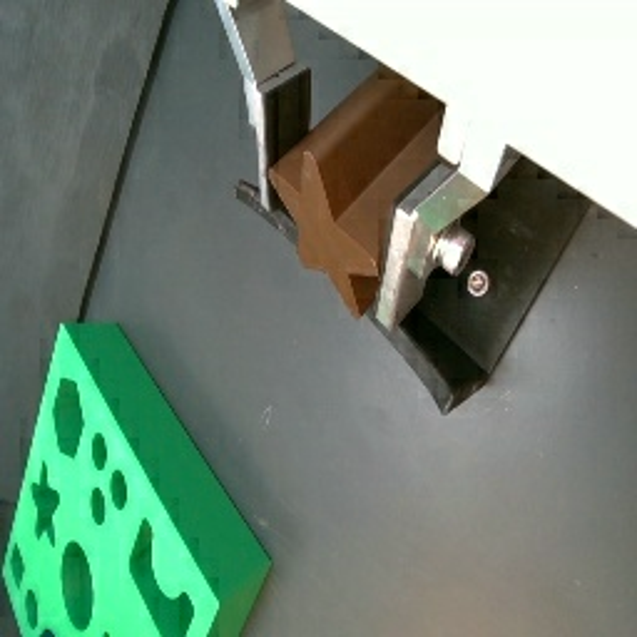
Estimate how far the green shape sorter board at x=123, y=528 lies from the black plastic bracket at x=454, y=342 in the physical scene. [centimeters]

24.5 centimetres.

